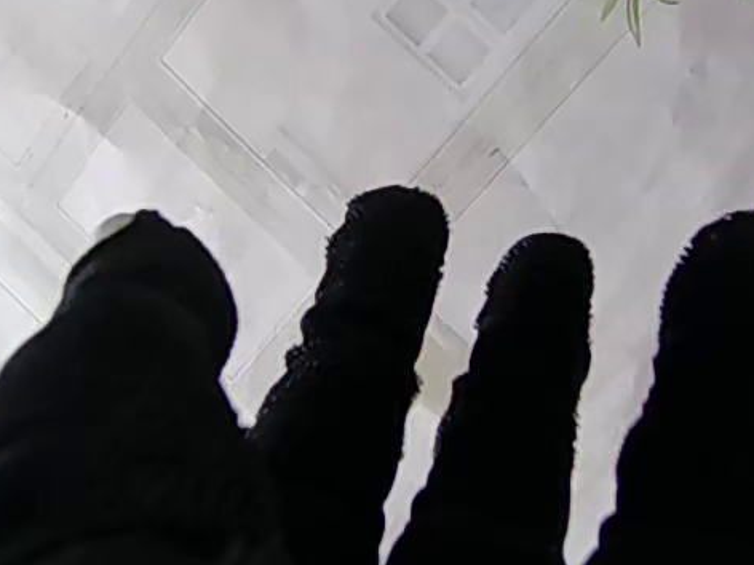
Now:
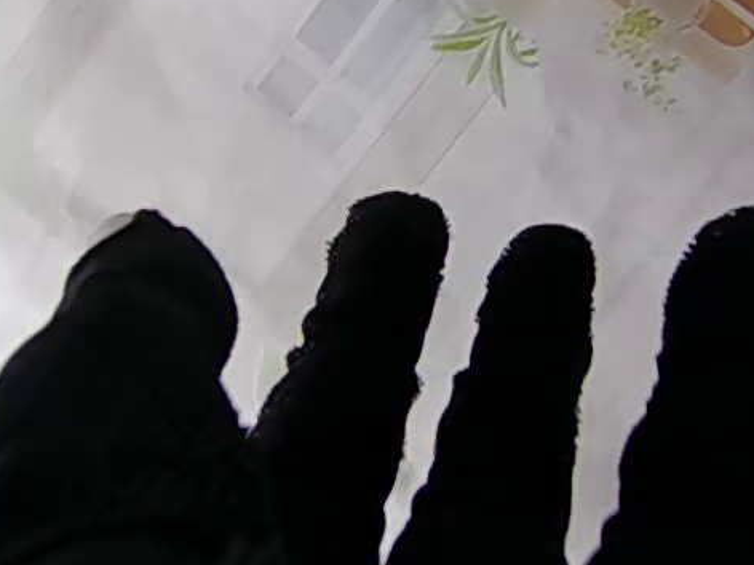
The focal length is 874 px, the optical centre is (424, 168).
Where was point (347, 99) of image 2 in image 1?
[476, 30]
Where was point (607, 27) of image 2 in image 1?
out of view
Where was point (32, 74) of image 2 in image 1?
out of view
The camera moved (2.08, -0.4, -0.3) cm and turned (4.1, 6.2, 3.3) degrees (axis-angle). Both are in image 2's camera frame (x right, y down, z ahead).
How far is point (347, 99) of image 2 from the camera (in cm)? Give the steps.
Match in image 1: (476, 30)
Lens distortion: small
Corrected for the turn = (476, 30) rotated by (-4.1, -6.2, -3.3) degrees = (375, 94)
Shift in x = 375 - 347 = 28 px
Pixels from centre = 375 - 424 = -49 px
Depth = (focal length * move right - pixels from centre * move ahead) / shift = (874 * 2.08 - (-49) * (-0.3)) / 28 = (1817.92 - 14.7) / 28 = 1803.22 / 28 = 64.4 cm
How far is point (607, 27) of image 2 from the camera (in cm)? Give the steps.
Match in image 1: out of view, so can't triangulate
Depth ~ 62.1 cm
